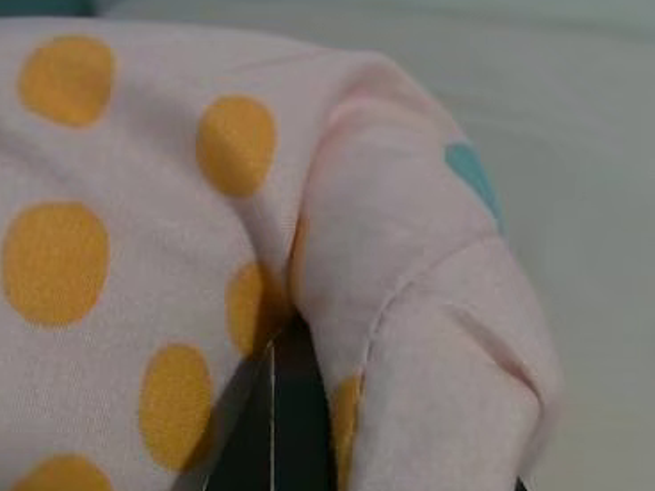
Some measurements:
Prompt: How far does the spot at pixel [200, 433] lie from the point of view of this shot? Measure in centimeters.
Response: 8.4

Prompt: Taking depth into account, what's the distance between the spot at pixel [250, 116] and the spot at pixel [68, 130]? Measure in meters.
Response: 0.025

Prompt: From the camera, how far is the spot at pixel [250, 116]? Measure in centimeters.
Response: 10.1

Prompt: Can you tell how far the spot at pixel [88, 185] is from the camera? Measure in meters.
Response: 0.089

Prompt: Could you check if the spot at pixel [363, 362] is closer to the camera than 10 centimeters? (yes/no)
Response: Yes.

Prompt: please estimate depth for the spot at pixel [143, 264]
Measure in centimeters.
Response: 8.8

